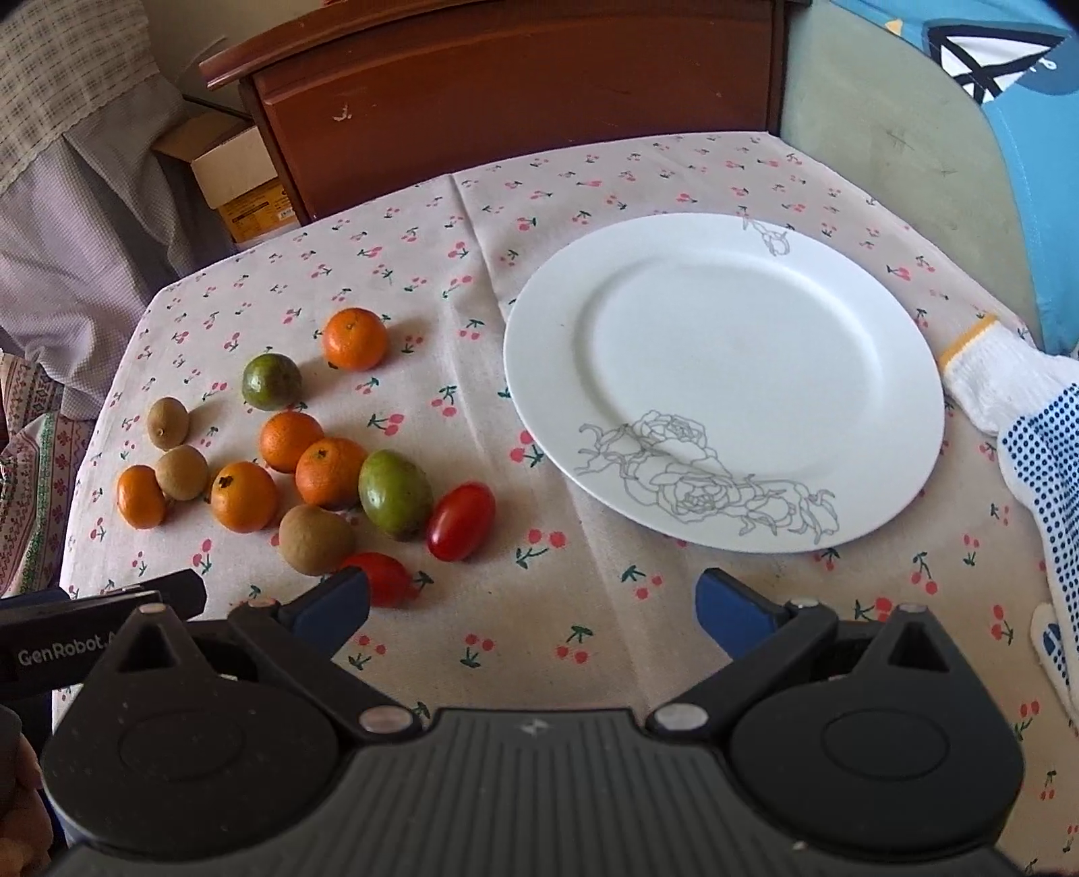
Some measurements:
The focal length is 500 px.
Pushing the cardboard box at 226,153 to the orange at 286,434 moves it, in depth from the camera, closer
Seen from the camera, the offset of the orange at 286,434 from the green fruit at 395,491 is 0.055 metres left, 0.022 metres up and 0.022 metres forward.
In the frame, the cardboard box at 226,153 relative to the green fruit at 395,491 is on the left.
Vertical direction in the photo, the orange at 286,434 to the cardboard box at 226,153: up.
